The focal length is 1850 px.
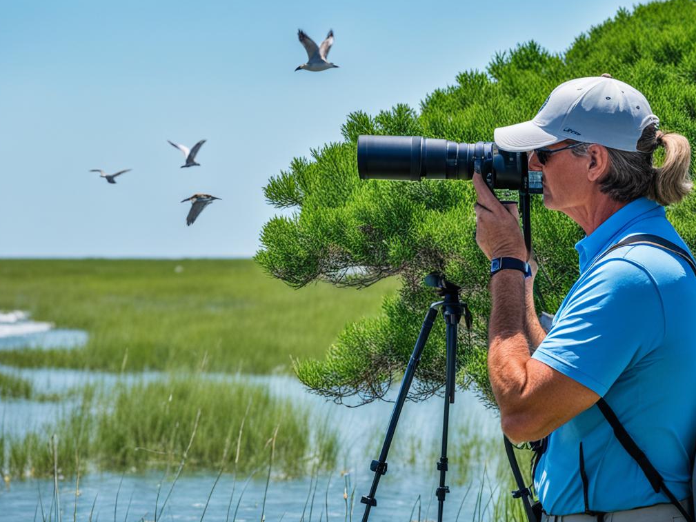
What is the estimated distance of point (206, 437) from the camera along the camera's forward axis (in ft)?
65.7

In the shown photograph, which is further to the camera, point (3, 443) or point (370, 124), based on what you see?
point (3, 443)

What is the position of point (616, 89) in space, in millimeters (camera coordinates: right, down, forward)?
(650, -416, 4474)

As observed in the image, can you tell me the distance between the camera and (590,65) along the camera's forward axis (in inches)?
487

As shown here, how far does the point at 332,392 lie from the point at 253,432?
926 centimetres

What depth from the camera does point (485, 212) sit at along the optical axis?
5.01 metres

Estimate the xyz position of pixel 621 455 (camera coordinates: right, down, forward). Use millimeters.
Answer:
(608, 432, 4103)

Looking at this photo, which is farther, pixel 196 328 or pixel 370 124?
pixel 196 328

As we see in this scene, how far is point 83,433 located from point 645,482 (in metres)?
15.5

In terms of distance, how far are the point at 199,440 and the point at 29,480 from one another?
249cm

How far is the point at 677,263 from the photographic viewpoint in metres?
3.98

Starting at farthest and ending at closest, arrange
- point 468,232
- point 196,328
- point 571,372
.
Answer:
1. point 196,328
2. point 468,232
3. point 571,372

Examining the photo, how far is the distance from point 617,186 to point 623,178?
0.03 m

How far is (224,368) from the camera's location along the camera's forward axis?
30.3 metres

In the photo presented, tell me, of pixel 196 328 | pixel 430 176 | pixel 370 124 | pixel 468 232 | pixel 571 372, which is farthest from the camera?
pixel 196 328

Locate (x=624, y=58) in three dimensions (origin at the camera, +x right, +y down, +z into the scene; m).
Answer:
(1.88, -1.38, 12.59)

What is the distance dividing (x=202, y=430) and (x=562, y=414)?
1626cm

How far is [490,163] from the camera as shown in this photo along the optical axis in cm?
549

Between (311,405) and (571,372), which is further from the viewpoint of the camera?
(311,405)

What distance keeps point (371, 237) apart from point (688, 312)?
5.86m

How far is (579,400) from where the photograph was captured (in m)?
3.93

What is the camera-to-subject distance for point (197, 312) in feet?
159

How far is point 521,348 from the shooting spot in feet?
14.0
